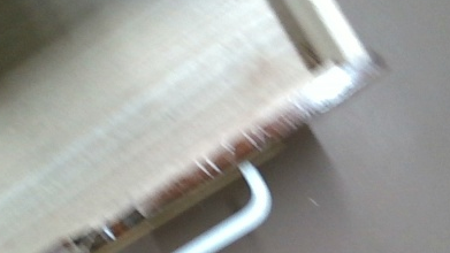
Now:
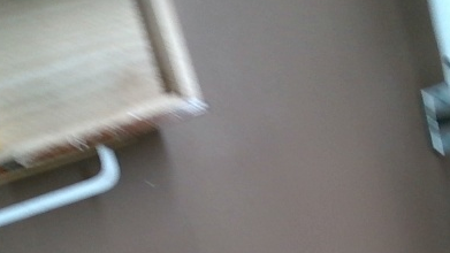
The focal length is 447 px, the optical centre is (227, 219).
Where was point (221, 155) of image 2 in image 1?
[400, 142]
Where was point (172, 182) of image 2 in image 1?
[341, 192]
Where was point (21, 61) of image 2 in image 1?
[128, 86]
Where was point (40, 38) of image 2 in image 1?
[144, 51]
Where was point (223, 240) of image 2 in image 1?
out of view
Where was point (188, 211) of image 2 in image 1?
[370, 224]
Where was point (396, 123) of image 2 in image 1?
out of view
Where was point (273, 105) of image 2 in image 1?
out of view
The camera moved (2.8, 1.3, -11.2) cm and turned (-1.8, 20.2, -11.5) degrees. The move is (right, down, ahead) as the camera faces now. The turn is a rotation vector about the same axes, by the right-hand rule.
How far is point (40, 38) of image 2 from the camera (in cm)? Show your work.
In image 1: (144, 51)
Lens distortion: small
Without the rotation = (144, 51) rotated by (1.8, -20.2, 11.5) degrees = (5, -20)
Parallax in y = -20 - 38 = -58 px
Pixels from centre = -20 - 219 = -239 px
Depth = (focal length * move down - pixels from centre * move ahead) / parallax = (447 * 1.3 - (-239) * (-11.2)) / (-58) = (581.1 - 2676.8) / (-58) = -2095.7 / (-58) = 36.1 cm
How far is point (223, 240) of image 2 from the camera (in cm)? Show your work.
In image 1: out of view, so can't triangulate
Depth ≈ 54.3 cm
